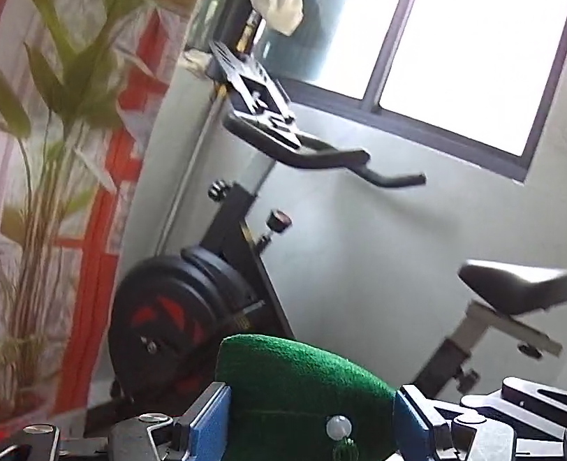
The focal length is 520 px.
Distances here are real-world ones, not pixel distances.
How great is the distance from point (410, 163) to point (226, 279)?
54.2cm

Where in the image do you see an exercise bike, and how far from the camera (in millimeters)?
(251, 276), 1192 millimeters

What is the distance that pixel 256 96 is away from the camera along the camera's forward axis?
117.2 cm

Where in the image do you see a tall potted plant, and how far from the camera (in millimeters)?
[56,191], 842 millimeters

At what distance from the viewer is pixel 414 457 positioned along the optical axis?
0.113 meters

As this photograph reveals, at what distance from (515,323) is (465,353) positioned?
4.61 inches

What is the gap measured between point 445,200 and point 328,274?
14.59 inches

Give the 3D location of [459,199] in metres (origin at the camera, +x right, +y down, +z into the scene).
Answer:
(0.429, -0.080, 1.226)

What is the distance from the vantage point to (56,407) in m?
1.001

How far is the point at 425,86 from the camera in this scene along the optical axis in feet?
4.751

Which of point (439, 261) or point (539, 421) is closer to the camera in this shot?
point (539, 421)

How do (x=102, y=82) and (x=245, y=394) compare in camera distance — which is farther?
(x=102, y=82)

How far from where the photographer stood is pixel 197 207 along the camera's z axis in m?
1.566

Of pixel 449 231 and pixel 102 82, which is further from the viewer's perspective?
pixel 449 231

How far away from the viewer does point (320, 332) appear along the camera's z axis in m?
1.402

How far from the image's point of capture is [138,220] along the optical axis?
4.839 feet

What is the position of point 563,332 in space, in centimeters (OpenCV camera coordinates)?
(64.7, 22.9, 107.1)

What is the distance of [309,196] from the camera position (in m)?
1.438

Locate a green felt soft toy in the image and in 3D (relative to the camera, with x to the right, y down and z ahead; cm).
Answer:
[293,400], at (0.3, 4.8, 14.3)

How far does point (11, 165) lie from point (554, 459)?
0.835m
